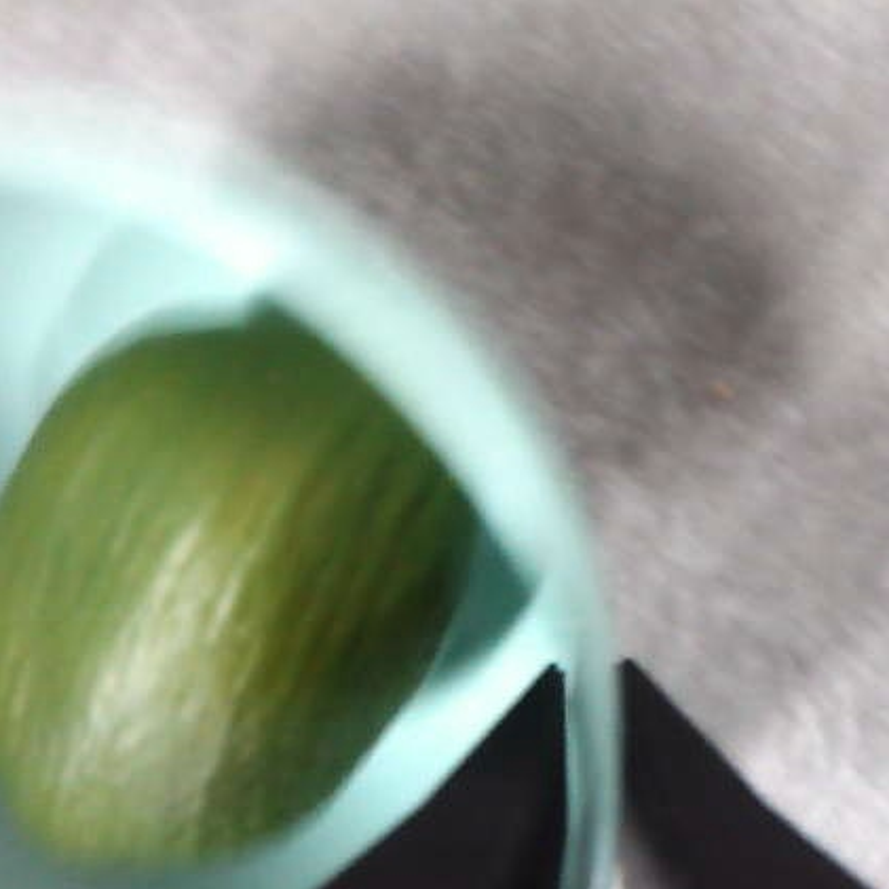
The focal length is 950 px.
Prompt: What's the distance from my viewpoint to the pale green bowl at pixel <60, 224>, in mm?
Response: 133 mm.

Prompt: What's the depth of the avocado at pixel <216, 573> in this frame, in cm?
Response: 10.5 cm.

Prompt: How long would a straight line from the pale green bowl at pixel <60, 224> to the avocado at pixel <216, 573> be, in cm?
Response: 6.2 cm.

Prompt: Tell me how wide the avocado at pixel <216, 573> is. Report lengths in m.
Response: 0.054 m.

